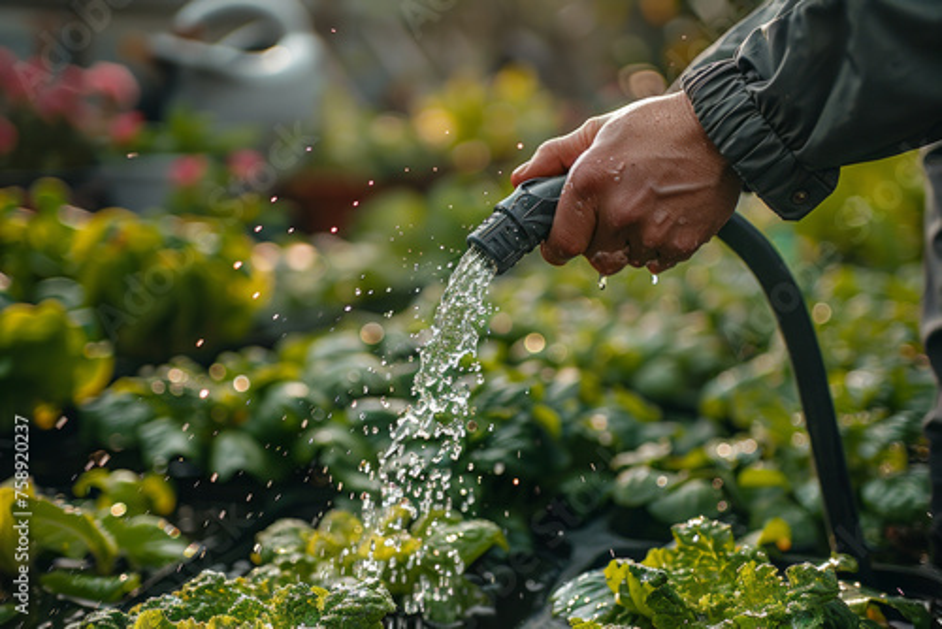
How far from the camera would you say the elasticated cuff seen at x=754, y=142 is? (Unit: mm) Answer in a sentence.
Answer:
The camera is separated from the elasticated cuff seen at x=754, y=142 by 797 mm.
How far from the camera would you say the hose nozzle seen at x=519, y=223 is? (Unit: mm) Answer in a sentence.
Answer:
The camera is separated from the hose nozzle seen at x=519, y=223 by 799 mm.
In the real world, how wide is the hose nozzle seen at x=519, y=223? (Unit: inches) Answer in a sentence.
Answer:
The width of the hose nozzle seen at x=519, y=223 is 1.3 in.
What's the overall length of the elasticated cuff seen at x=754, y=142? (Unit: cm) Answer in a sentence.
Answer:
A ruler laid along the elasticated cuff seen at x=754, y=142 would read about 10.5 cm.
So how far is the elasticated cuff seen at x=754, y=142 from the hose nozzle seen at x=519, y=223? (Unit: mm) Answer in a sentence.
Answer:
The segment joining the elasticated cuff seen at x=754, y=142 and the hose nozzle seen at x=519, y=223 has a length of 142 mm.
